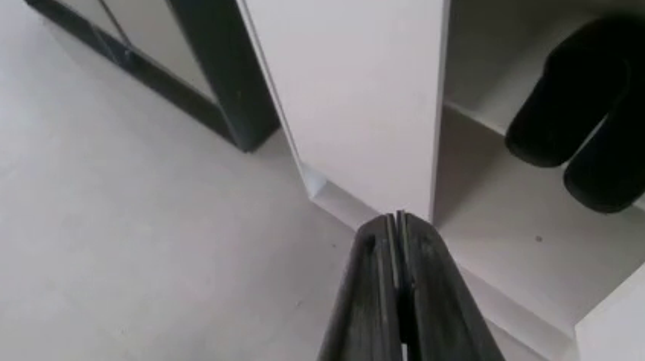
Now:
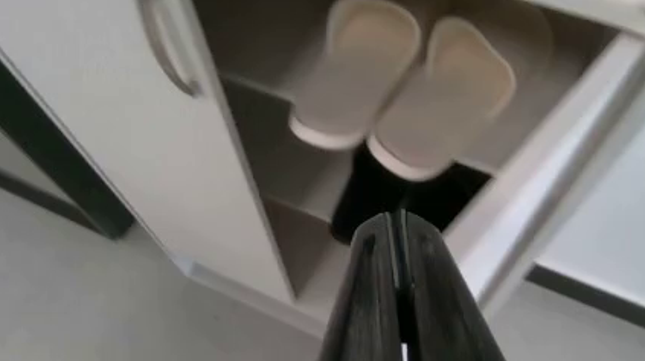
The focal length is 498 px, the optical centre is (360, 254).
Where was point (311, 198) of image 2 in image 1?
[484, 108]
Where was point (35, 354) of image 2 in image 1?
[156, 249]
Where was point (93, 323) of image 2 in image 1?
[214, 231]
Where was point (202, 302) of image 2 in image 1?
[322, 229]
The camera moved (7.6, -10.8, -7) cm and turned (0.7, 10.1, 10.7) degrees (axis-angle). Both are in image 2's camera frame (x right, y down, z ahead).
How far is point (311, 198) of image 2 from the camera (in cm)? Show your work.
In image 1: (484, 108)
Lens distortion: small
Corrected for the turn = (484, 108) rotated by (-0.7, -10.1, -10.7) degrees = (366, 106)
Disparity in y = 106 − 198 = -92 px
Pixels from centre = 106 − 254 = -148 px
Depth = (focal length × move down − pixels from centre × move ahead) ÷ disparity = (498 × (-10.8) − (-148) × (-7)) ÷ (-92) = (-5378.4 − 1036) ÷ (-92) = -6414.4 ÷ (-92) = 69.7 cm
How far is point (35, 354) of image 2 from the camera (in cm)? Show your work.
In image 1: (156, 249)
Lens distortion: small
Corrected for the turn = (156, 249) rotated by (-0.7, -10.1, -10.7) degrees = (48, 305)
Disparity in y = 305 − 354 = -49 px
Pixels from centre = 305 − 254 = 51 px
Depth = (focal length × move down − pixels from centre × move ahead) ÷ disparity = (498 × (-10.8) − 51 × (-7)) ÷ (-49) = (-5378.4 − (-357)) ÷ (-49) = -5021.4 ÷ (-49) = 102.5 cm
